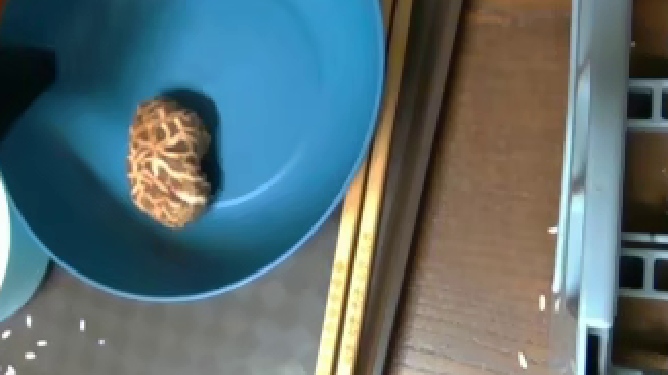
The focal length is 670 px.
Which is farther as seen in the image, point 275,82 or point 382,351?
point 275,82

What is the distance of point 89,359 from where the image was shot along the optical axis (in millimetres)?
348

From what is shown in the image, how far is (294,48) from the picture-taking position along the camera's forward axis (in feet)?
1.057

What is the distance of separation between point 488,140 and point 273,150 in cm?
10.1

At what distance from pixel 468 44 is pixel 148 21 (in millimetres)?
165

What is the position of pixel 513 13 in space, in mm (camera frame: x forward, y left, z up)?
(299, -79, 77)

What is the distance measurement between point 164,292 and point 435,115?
0.143 meters

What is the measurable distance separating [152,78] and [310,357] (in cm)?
16.4

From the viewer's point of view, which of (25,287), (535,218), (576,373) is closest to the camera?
(576,373)

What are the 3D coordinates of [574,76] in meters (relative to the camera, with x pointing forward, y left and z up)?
(0.255, -0.091, 0.042)

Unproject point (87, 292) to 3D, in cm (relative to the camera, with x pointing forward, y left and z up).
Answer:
(35.2, 13.3, -5.6)

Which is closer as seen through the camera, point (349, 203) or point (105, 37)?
point (349, 203)

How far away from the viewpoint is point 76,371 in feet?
1.149

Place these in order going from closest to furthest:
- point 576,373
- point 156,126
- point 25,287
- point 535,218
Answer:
point 576,373, point 535,218, point 156,126, point 25,287

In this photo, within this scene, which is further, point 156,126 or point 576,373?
point 156,126

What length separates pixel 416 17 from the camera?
0.306 meters

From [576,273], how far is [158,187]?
192 mm

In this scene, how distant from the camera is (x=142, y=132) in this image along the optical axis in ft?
1.040

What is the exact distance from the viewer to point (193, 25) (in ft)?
1.115

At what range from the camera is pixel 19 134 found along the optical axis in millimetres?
328

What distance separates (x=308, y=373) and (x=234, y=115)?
130 mm

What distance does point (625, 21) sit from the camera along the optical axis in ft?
0.627

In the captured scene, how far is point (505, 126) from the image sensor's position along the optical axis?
0.973 ft
